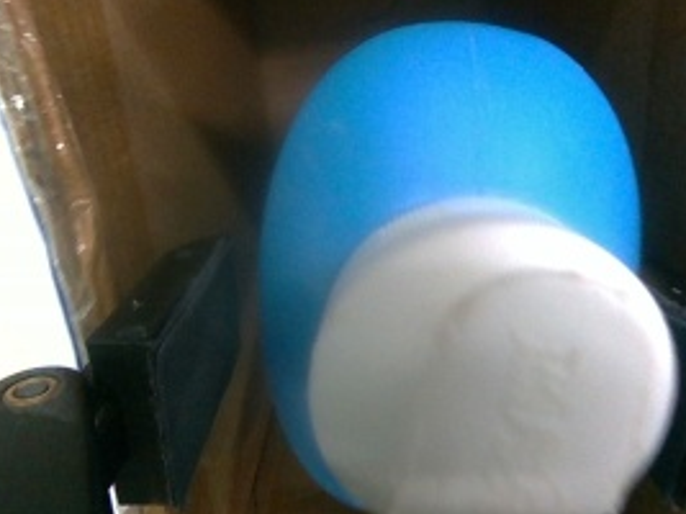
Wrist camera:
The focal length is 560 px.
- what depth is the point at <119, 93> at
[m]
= 0.082
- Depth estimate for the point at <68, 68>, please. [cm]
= 7.1
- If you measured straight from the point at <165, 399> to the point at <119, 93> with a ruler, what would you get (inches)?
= 1.8
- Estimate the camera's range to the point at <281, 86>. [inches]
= 9.0
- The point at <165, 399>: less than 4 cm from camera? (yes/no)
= no
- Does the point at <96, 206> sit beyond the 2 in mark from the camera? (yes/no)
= yes
